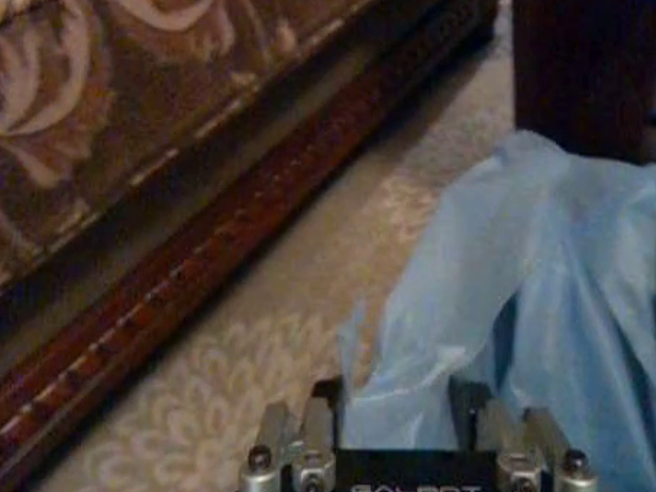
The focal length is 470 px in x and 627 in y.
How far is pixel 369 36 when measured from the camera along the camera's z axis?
35.77 inches

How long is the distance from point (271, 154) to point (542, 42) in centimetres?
43.0

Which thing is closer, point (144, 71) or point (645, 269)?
point (645, 269)

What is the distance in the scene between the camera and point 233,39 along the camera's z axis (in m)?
0.598

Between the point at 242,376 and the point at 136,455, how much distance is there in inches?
6.21

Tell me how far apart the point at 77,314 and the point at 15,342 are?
0.066 meters

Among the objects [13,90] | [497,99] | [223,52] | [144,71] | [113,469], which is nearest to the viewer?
[13,90]

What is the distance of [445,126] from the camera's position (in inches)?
40.97

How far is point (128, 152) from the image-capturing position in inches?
20.87

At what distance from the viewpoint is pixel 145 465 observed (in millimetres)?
661

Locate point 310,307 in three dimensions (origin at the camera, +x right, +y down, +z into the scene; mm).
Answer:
(-26, 75, 774)

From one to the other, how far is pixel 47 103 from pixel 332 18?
0.386 metres

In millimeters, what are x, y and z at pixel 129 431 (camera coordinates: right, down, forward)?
(-281, 200, 707)

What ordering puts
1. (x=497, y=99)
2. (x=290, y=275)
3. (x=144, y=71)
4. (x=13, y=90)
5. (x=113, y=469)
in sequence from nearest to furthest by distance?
(x=13, y=90), (x=144, y=71), (x=113, y=469), (x=290, y=275), (x=497, y=99)

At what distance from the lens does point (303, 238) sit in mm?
902

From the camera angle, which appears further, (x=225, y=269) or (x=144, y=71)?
(x=225, y=269)

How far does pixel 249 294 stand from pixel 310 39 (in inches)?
13.52

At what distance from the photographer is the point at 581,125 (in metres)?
0.592

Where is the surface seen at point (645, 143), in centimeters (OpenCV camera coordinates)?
(39.8, -9.6, 55.2)

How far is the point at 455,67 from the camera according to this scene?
4.026ft

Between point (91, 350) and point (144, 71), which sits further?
point (91, 350)

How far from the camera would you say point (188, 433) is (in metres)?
0.675

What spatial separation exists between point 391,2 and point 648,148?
1.771 feet
